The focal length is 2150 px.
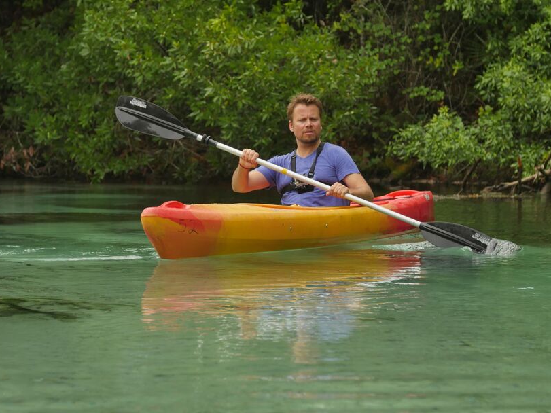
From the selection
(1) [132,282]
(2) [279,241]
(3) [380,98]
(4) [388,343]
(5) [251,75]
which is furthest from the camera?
(3) [380,98]

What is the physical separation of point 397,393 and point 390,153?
77.8 ft

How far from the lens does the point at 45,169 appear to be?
35841 millimetres

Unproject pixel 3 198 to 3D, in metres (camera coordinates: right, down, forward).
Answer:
(-3.19, -0.09, 25.16)

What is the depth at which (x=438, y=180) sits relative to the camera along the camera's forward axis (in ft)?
104

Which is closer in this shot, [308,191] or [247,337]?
[247,337]

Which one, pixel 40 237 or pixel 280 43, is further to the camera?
pixel 280 43

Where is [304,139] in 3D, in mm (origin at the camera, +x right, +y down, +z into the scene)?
(183, -420, 13486)

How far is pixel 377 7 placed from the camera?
30.7 metres

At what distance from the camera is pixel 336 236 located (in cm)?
1378

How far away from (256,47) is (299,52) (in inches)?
22.5

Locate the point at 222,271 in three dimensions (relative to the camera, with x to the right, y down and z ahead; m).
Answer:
(-0.28, 0.35, 11.47)

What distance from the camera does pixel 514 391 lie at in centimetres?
592

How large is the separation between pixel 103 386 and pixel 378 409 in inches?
34.6

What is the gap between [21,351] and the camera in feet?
22.9

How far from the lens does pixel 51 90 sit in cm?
3272

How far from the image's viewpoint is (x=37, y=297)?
9.44 metres

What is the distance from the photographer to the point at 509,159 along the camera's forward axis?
1020 inches

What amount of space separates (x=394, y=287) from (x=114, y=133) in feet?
68.7

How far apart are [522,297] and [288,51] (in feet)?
57.3

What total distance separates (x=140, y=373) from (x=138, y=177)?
30.7 m

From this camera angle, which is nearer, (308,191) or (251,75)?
(308,191)

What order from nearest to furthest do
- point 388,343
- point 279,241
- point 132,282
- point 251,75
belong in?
point 388,343 → point 132,282 → point 279,241 → point 251,75
